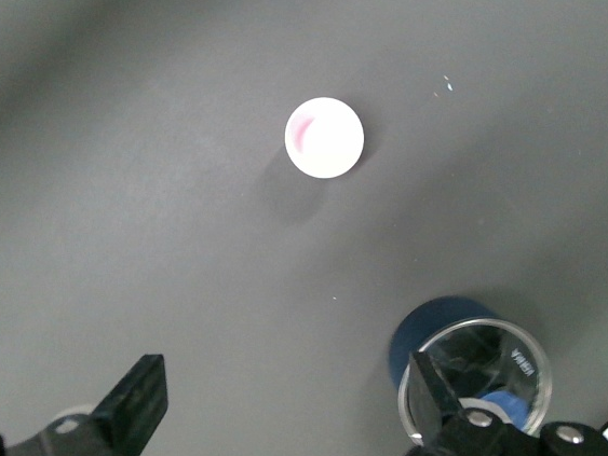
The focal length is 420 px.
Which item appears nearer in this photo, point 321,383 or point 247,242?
point 247,242

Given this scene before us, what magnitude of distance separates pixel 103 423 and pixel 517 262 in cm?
51.2

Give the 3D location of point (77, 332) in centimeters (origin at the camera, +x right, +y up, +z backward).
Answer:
(-26.9, -12.4, -50.2)

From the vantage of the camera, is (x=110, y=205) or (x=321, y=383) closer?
(x=110, y=205)

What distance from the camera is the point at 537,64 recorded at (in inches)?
18.60

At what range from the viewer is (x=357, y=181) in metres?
0.487

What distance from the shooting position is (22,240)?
1.576 ft

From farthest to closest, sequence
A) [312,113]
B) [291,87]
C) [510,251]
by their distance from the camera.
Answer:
1. [510,251]
2. [291,87]
3. [312,113]

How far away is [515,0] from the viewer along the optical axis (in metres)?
0.459

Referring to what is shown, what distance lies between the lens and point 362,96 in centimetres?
47.0

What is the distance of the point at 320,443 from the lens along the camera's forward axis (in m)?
0.544

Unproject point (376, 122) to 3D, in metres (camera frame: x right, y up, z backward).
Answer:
(0.083, 0.121, -0.476)

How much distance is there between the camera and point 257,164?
0.478 meters

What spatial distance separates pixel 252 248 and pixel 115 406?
376 millimetres

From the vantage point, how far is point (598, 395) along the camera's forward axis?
55.3cm

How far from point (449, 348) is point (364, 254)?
0.469 feet

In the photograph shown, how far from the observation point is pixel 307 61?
46.1cm

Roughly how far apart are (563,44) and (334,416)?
0.530 metres

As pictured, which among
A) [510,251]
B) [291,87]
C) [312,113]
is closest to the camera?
[312,113]

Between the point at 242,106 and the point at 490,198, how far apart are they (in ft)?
1.026

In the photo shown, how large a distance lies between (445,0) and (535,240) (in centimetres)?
30.5

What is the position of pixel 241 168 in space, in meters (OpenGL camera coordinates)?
(-0.071, 0.068, -0.478)

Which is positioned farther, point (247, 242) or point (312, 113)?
point (247, 242)
